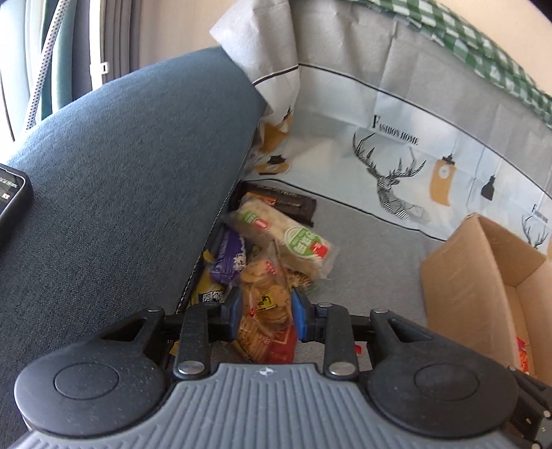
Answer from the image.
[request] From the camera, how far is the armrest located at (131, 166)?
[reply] 0.142 m.
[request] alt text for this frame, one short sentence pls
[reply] A black gripper reaches toward a pile of wrapped packets on a grey sofa.
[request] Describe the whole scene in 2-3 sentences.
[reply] A black two-fingered gripper is over a sofa seat, with a small heap of colourful wrapped packets beside the dark blue armrest. An open cardboard box sits on the right. Behind them is a pale cloth printed with deer and other woodland motifs.
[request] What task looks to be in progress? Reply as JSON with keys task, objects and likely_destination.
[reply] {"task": "picking up wrapped packets, probably to put them in a box", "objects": "wrapped packets on the sofa", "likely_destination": "open cardboard box on the right"}
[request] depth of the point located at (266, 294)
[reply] 0.212 m.
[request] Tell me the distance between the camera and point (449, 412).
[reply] 0.036 m.
